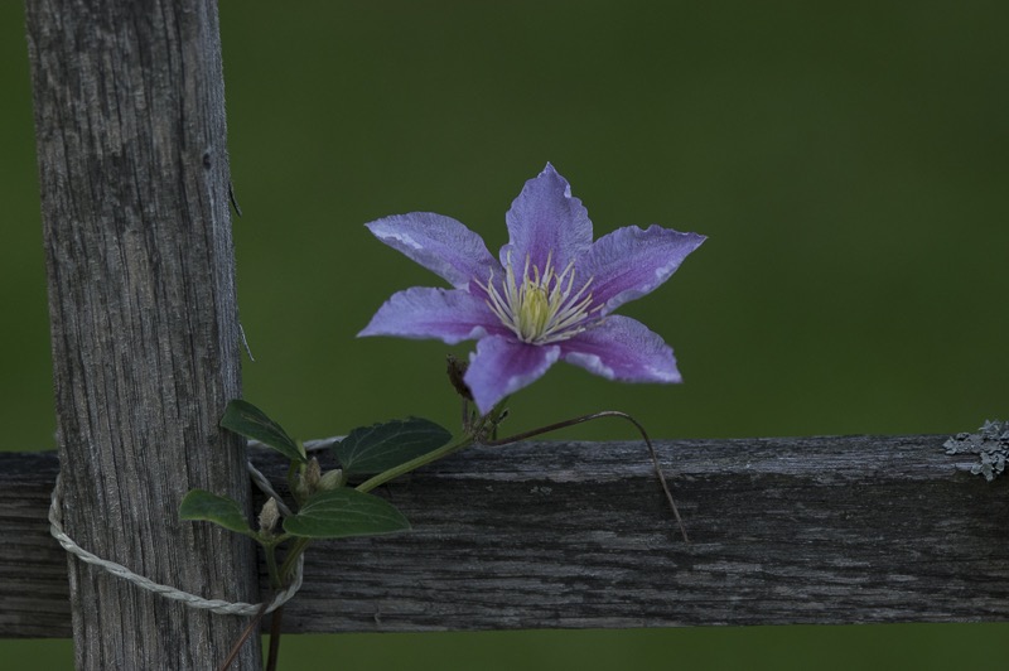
- I want to know how far the yellow flower center @ x=541, y=303 is from the camera. Round it.
- 73 cm
- Tell me the distance from the camera to the purple clematis flower @ x=535, y=291. Round it.
- 74 cm
- How far is the purple clematis flower @ x=535, y=291 located from the flower petal @ x=433, y=315? Round it.
- 4 cm
- What is the depth value of the surface at x=146, y=236? Round it.
- 75 cm
- Depth reading at the pointed leaf @ x=344, y=516? Round it.
- 75 cm
- Taking depth into account, what's the distance between the white twine @ x=168, y=589 and the pointed leaf @ x=344, y=516? Round it.
- 9 cm
- The yellow flower center @ x=541, y=303 is how far from the thin tendril @ x=593, y=418? Round it.
- 7 cm
- From the camera, how far is the thin tendril @ x=593, y=418? Round it.
- 78 cm
